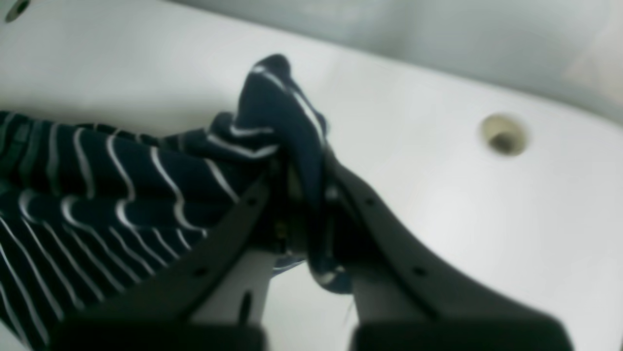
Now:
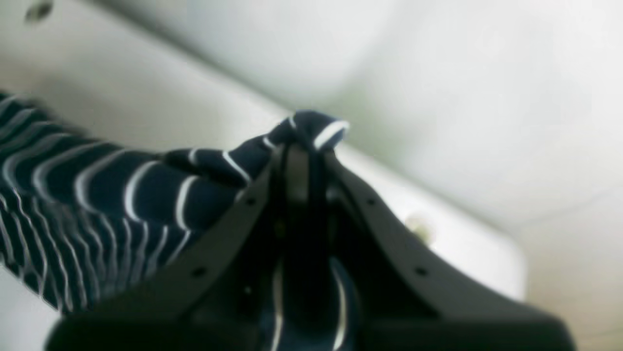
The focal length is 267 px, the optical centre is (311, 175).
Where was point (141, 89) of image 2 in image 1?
[123, 52]
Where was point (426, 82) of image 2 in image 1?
out of view
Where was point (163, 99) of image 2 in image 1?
[149, 57]
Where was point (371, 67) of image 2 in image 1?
out of view
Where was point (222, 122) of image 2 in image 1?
[221, 68]
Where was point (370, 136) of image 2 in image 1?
[405, 47]
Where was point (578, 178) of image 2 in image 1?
out of view
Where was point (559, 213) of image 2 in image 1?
out of view
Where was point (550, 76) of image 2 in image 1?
out of view
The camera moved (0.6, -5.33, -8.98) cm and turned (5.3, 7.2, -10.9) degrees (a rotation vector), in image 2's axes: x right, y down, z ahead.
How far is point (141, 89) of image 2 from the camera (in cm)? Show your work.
Same point in image 1: (123, 52)
Lens distortion: small
Without the rotation = (123, 52) rotated by (-5.3, -7.2, 10.9) degrees = (105, 33)
Disparity in y = 33 − 89 = -56 px
Pixels from centre = 33 − 175 = -142 px
Depth = (focal length × move down − pixels from centre × move ahead) ÷ disparity = (267 × (-5.33) − (-142) × (-8.98)) ÷ (-56) = (-1423.11 − 1275.16) ÷ (-56) = -2698.27 ÷ (-56) = 48.2 cm
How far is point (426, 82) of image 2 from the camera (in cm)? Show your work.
Same point in image 1: out of view, so can't triangulate
Depth ≈ 41.1 cm
